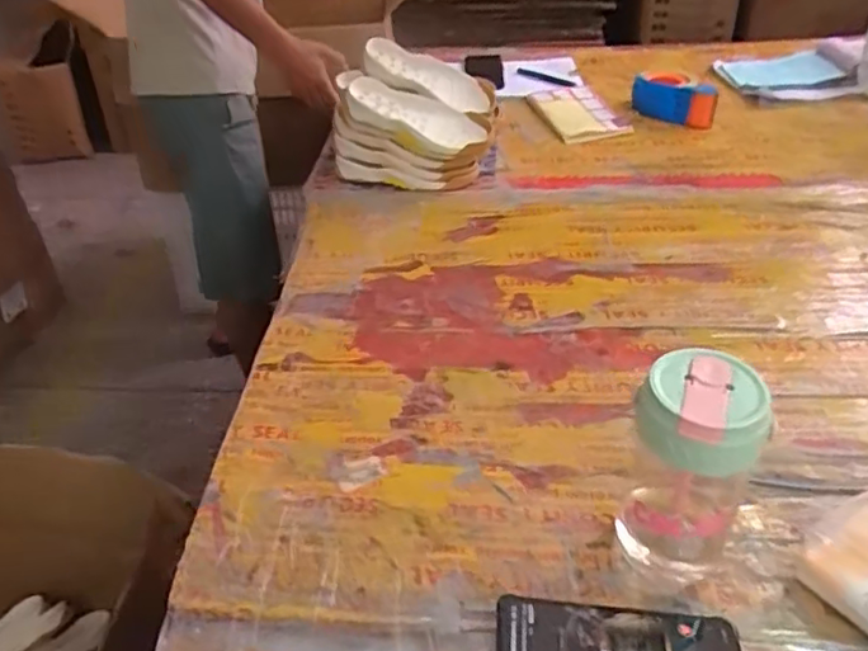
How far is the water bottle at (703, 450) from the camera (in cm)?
55.2
